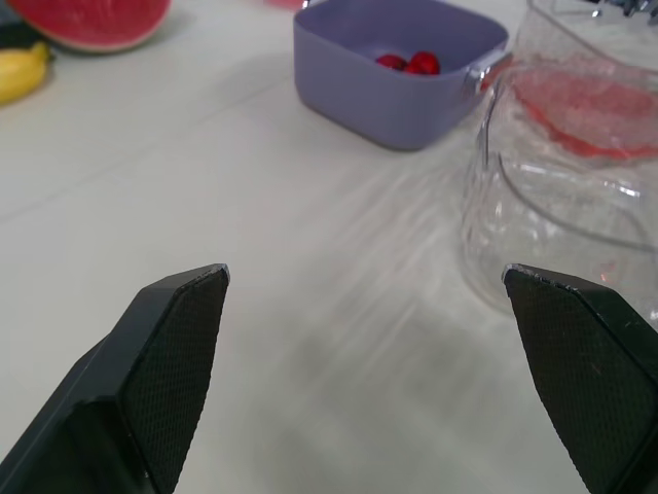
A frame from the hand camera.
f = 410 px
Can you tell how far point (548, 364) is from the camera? Approximately 8.3 cm
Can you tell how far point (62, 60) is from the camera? Approximately 35.6 cm
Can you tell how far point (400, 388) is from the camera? Approximately 18.1 cm
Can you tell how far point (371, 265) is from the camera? Approximately 22.7 cm
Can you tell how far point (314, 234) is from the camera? Approximately 23.8 cm
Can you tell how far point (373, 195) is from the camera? Approximately 26.6 cm
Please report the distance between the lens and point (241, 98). Approximately 33.2 cm
